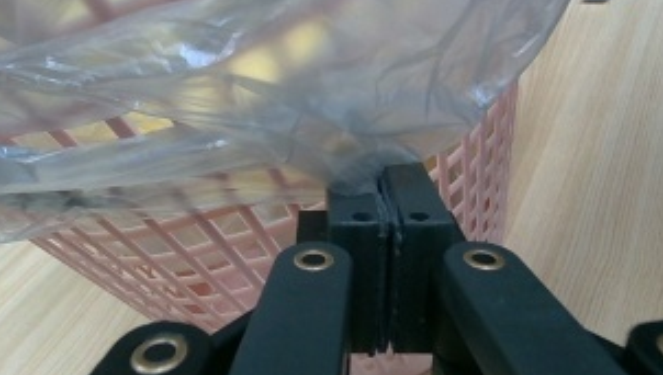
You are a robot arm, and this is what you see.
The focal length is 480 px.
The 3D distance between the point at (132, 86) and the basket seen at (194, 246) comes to 0.06 m.
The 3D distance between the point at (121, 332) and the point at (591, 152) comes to 0.32 m.
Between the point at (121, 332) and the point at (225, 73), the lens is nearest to the point at (225, 73).
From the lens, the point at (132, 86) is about 0.09 m away.
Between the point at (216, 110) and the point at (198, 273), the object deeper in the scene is the point at (198, 273).
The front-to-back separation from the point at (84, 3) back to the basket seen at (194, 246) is 0.06 m.
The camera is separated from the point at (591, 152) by 0.29 m.
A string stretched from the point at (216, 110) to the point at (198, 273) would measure 0.07 m.
